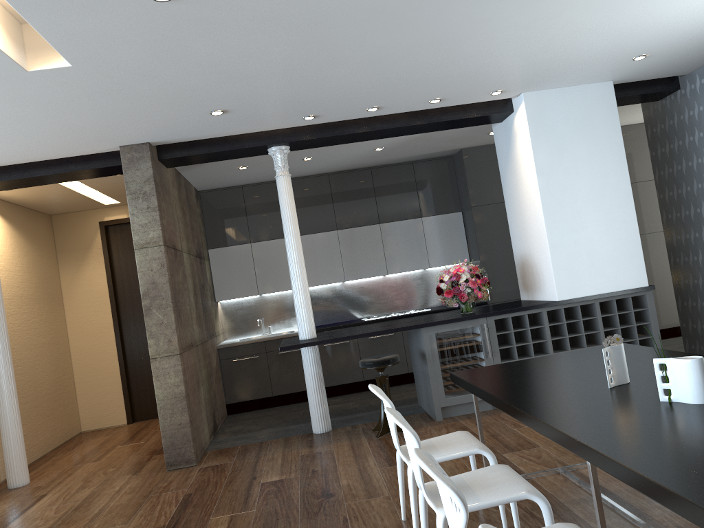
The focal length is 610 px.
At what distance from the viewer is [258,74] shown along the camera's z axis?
438 cm

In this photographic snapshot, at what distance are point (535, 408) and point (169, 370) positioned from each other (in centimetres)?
379

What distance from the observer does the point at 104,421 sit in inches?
326

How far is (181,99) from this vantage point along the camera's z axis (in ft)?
15.2

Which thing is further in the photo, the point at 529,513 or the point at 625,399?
the point at 529,513

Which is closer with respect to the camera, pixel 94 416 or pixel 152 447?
pixel 152 447

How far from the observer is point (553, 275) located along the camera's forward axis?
232 inches

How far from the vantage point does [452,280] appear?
6184 mm

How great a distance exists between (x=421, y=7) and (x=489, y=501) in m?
2.81

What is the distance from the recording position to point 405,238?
8.51 metres

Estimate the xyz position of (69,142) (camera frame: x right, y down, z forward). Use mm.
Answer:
(-2445, -1049, 5269)

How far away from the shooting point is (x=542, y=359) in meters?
3.95

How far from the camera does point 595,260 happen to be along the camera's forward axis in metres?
5.94

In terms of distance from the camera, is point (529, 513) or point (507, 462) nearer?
point (529, 513)

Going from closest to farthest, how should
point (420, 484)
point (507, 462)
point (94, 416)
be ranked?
point (420, 484) → point (507, 462) → point (94, 416)

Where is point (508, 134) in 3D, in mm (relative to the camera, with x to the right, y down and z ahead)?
(1664, -1379, 6486)

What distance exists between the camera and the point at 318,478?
458 centimetres

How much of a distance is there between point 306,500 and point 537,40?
3728 millimetres

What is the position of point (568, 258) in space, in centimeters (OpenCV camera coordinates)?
(210, -6, 592)

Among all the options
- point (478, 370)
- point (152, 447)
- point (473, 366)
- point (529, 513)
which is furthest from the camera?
point (152, 447)

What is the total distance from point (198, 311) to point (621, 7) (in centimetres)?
502

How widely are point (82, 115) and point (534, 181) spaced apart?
13.4 ft

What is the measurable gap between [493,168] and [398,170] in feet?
4.25
